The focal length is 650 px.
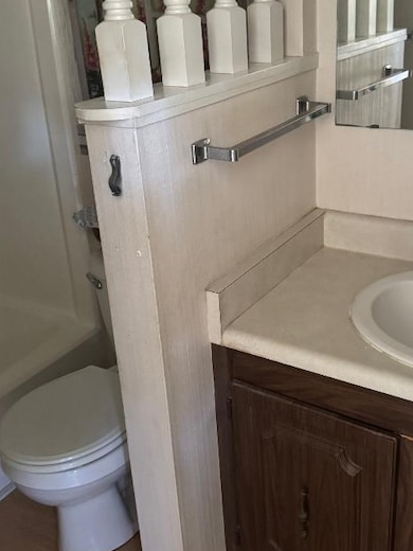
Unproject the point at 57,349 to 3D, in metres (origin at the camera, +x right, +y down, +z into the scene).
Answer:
(-0.48, 0.24, 2.14)

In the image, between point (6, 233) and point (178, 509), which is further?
point (6, 233)

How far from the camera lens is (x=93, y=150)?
3.56 feet

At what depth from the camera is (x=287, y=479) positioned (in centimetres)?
137

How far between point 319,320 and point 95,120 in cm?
60

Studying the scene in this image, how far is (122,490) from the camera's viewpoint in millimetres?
1870

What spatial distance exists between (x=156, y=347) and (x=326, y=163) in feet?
2.25

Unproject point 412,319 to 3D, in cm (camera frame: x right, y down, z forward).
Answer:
(45, 10, 140)

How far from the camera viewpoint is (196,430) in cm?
135

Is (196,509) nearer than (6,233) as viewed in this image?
Yes

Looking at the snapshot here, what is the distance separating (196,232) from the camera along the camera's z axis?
1221 mm

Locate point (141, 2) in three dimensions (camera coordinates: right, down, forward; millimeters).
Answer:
(-174, -728, 1707)

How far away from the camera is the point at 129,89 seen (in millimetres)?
1032

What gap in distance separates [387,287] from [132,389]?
57cm

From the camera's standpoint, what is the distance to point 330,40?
4.78ft

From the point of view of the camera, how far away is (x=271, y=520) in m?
1.44

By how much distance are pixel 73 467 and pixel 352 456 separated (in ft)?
2.32

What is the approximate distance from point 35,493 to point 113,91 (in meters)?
1.05

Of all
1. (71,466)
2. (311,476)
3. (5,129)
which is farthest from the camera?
(5,129)

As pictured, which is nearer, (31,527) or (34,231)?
(31,527)

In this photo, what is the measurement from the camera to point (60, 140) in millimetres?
2107

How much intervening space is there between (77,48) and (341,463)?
1.40m

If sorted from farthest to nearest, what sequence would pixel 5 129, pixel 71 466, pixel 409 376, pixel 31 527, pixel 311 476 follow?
pixel 5 129 > pixel 31 527 > pixel 71 466 > pixel 311 476 > pixel 409 376
